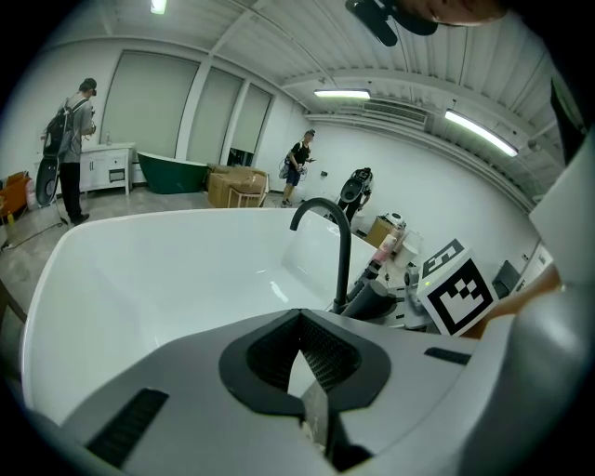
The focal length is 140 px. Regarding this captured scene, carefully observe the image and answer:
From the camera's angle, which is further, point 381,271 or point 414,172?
point 414,172

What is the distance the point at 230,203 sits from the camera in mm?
1929

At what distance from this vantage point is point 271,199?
336.9 cm

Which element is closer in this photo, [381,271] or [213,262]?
[213,262]

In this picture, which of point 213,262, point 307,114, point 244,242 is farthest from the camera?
point 307,114

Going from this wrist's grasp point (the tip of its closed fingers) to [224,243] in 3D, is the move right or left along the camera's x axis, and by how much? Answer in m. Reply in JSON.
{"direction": "left", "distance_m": 0.409}

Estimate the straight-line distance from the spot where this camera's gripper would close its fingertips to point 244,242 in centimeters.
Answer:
78.2

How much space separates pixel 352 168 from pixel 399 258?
2378 mm

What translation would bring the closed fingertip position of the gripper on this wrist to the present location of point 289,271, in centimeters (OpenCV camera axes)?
(-7.3, 21.9, 101.0)

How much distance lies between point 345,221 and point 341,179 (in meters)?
3.623

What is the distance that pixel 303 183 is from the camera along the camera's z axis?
4.123 meters

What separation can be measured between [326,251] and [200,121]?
11.212 ft

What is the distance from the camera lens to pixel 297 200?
3945mm

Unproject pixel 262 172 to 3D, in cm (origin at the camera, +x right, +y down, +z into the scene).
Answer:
(-50.7, -94.8, 189.9)

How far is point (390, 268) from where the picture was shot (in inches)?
85.17

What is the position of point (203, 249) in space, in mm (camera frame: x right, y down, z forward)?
(-479, 61, 633)

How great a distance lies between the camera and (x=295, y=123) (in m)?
3.349

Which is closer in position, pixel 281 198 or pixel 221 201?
pixel 221 201

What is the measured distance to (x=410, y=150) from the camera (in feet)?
7.557

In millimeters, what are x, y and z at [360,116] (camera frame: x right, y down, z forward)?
(1384, -2681, 2381)

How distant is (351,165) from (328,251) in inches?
121.76

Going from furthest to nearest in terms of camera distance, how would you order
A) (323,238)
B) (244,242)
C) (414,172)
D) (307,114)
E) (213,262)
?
1. (307,114)
2. (414,172)
3. (323,238)
4. (244,242)
5. (213,262)

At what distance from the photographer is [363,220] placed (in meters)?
3.281

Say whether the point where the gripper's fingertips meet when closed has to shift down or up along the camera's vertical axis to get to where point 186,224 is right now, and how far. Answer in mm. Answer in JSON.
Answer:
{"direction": "up", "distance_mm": 113}

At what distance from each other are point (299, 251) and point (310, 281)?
0.840ft

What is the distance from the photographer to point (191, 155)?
226.7cm

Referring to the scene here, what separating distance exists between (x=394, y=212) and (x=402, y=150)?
4.762ft
